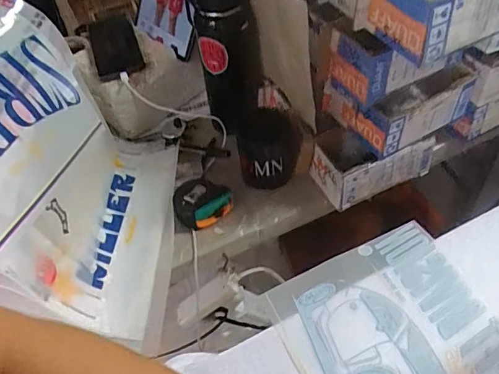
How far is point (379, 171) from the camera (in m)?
0.660
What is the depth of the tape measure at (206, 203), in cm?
69.6
